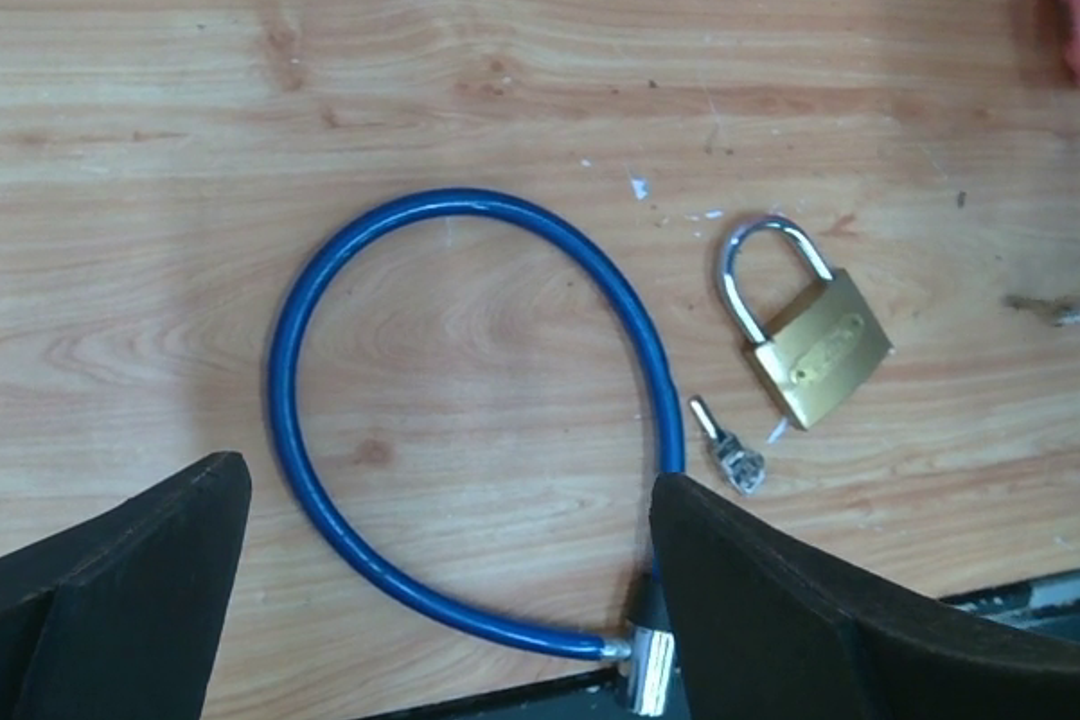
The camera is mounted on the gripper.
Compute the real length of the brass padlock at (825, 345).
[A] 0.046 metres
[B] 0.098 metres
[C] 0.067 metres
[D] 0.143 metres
[B] 0.098 metres
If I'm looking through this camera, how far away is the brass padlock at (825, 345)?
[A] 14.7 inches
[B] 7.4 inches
[A] 14.7 inches
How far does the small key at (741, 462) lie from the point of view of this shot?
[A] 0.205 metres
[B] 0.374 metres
[B] 0.374 metres
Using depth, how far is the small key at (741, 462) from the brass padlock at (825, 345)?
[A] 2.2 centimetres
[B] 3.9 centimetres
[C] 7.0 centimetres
[C] 7.0 centimetres
